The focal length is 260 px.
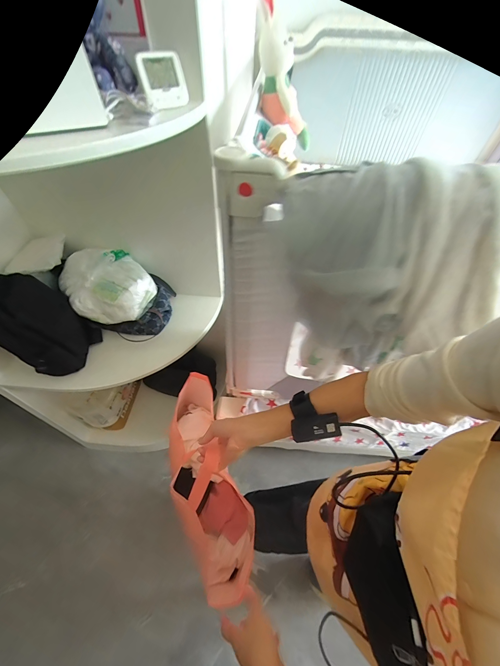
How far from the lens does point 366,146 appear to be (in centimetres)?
171.2

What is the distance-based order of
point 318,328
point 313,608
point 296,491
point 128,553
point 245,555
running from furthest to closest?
point 128,553 → point 313,608 → point 296,491 → point 245,555 → point 318,328

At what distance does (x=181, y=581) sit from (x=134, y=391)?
30.77 inches

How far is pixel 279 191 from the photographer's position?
14.51 inches

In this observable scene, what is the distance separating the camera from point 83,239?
841mm

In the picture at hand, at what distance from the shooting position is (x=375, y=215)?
0.354 meters

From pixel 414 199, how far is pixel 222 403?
775 millimetres

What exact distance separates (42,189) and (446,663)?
3.578 feet

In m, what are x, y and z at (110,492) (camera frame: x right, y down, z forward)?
(-0.618, 0.710, 1.171)

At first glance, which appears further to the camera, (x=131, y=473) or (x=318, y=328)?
(x=131, y=473)

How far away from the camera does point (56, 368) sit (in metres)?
0.710

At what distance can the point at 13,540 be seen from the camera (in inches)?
39.25

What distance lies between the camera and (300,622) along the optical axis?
3.065 ft

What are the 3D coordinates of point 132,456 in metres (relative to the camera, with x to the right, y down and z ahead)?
(-0.554, 0.587, 1.246)

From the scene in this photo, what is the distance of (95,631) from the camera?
0.885 m

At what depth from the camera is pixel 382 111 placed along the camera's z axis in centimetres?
145.7

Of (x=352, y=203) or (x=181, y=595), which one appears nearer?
(x=352, y=203)

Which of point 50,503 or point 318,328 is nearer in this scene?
point 318,328

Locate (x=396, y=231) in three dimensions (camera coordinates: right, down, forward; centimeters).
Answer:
(19.7, -13.7, 35.5)

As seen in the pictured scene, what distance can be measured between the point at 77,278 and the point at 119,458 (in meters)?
0.896

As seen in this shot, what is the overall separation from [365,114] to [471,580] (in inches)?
81.21

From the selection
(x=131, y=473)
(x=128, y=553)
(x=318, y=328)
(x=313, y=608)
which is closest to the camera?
(x=318, y=328)

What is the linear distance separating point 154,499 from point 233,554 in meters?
0.637
